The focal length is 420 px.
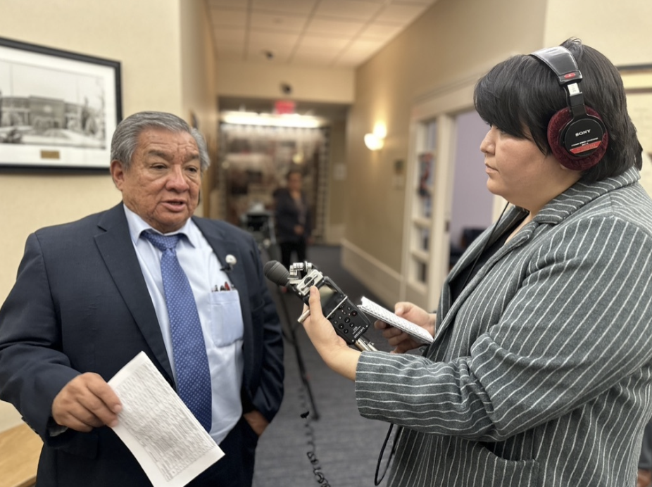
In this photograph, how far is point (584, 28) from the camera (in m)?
2.45

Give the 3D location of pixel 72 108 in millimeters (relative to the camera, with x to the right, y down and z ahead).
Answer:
(-1073, -574, 1801)

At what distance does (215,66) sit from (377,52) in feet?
7.64

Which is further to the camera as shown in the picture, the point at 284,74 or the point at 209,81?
the point at 284,74

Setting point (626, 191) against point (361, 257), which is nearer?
point (626, 191)

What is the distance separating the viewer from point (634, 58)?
2402mm

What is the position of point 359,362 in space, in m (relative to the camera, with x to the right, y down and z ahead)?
(0.06, 0.22, 0.77)

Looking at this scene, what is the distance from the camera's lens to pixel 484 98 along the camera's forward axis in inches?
30.2

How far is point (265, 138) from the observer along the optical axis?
9398 mm

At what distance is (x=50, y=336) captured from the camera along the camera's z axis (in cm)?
99

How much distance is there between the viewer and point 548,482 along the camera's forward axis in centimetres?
71

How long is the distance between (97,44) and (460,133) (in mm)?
4698

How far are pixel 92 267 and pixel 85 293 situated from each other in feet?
0.22

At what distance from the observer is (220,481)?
1207mm

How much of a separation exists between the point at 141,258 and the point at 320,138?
28.6 feet

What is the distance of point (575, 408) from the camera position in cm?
69

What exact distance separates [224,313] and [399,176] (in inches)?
162

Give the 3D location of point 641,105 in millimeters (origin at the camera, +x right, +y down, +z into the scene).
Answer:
(1751, -765, 2361)

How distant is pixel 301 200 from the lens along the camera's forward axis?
5.61 meters

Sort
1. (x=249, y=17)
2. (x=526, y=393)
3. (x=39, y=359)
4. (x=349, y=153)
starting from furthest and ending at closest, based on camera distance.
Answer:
1. (x=349, y=153)
2. (x=249, y=17)
3. (x=39, y=359)
4. (x=526, y=393)

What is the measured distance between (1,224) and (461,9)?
11.9 ft

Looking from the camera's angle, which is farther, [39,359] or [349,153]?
[349,153]

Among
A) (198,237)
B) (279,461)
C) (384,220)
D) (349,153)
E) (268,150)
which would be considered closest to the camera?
(198,237)
